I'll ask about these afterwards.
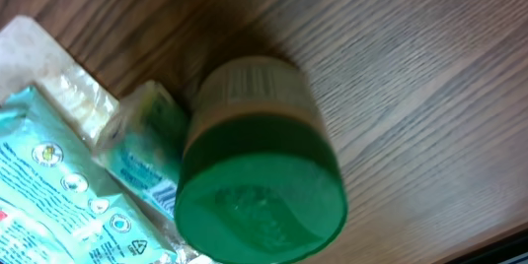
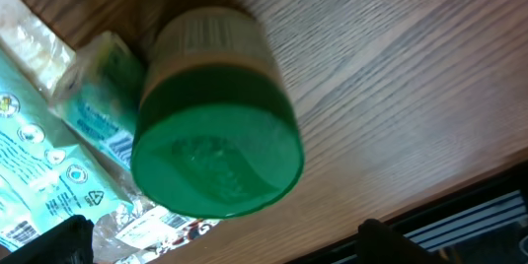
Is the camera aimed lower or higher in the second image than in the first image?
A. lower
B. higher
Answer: A
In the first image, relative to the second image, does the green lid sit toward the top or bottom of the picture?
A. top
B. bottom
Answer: B
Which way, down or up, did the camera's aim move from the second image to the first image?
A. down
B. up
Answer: B
